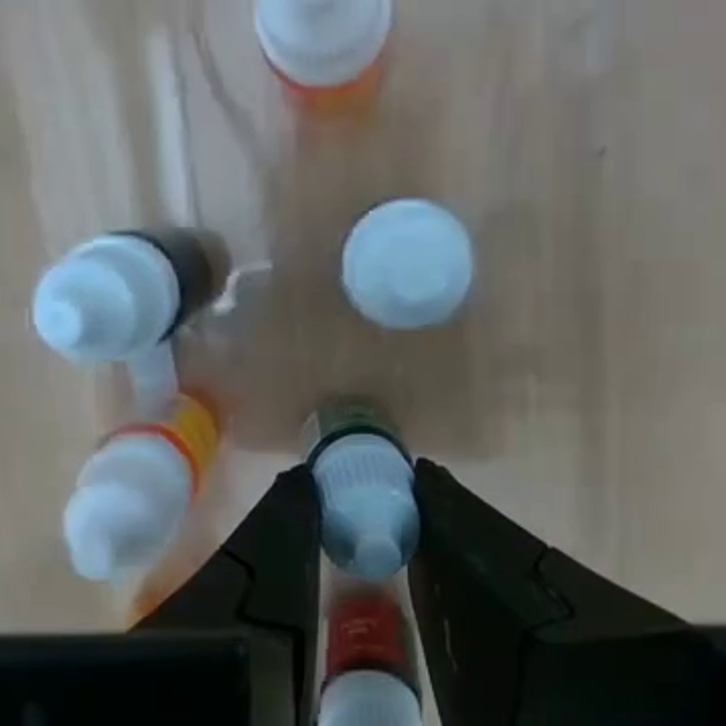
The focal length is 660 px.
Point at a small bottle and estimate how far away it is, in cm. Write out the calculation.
Pixel: (147, 469)
Edge pixels: (88, 461), (187, 508)
Apparent size = √((187 - 88)² + (508 - 461)²) = 110 px
True size ≈ 1.5 cm
Depth = focal length · true size / apparent size = 660 · 1.5 / 110 = 9.0 cm
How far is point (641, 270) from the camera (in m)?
0.11
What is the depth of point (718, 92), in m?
0.10
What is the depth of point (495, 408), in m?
0.12
